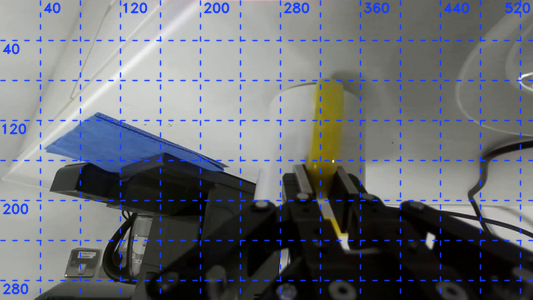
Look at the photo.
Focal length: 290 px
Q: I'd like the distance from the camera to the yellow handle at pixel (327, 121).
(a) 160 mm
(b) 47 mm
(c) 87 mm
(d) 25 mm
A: a
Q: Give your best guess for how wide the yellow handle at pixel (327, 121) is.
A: 16 mm
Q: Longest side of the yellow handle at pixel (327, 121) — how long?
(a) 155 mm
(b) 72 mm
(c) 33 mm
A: b
